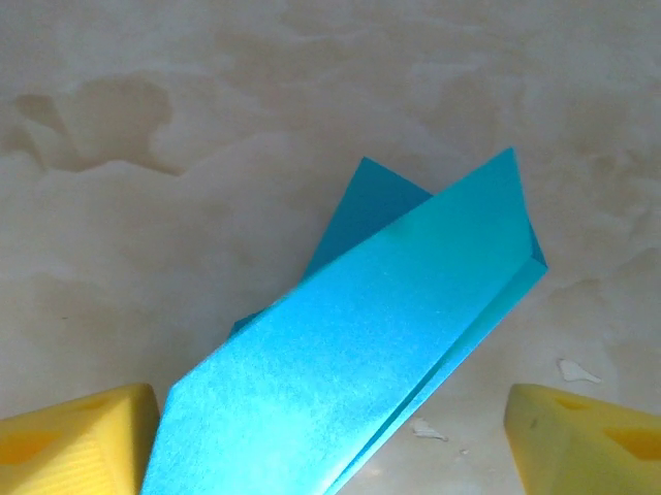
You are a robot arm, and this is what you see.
Given the wrist camera frame, should the end effector be moved up or down to point directly at the narrow creased teal-blue paper plane at (x=351, y=351)?
Up.
